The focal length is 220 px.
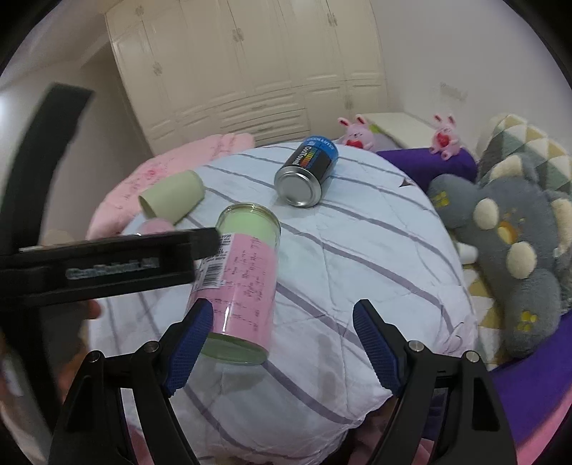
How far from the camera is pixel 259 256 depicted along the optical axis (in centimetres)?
16.5

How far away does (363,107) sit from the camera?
162.8cm

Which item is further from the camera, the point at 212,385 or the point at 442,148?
the point at 442,148

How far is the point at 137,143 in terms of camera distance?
2721 millimetres

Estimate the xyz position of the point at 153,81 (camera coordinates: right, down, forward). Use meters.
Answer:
(-1.186, -1.511, 1.345)

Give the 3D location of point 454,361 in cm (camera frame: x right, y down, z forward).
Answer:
(6.7, 4.5, 5.7)

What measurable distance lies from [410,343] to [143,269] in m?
0.105

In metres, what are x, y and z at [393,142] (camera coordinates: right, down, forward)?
(0.617, -0.569, 1.014)

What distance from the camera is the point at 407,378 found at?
58mm

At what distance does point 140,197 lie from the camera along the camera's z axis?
309mm

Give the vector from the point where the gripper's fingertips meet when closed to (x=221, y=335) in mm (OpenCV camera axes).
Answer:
(-36, 15, -13)

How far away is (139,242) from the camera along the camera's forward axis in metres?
0.069

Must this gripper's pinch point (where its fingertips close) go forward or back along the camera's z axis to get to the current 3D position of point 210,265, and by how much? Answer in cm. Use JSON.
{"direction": "forward", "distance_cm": 2.0}

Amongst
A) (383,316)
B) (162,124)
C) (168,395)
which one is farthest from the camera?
(162,124)

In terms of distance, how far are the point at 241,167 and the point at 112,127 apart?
10.558 feet

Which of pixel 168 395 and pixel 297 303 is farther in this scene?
pixel 297 303

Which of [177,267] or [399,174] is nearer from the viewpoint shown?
[177,267]

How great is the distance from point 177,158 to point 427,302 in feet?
4.772

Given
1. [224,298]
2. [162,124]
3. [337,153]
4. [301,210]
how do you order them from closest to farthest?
[224,298], [301,210], [337,153], [162,124]

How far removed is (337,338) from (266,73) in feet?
6.519

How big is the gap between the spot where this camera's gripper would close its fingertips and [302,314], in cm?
5.8

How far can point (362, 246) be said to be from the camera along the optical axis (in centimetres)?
21.7

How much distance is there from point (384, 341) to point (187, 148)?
160.0 cm

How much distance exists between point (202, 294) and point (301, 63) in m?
1.989

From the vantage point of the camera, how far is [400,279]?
0.583 feet

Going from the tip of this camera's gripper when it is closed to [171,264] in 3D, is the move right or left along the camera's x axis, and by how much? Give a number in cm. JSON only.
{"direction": "left", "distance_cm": 4.2}

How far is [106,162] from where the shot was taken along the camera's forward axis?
204.5 cm
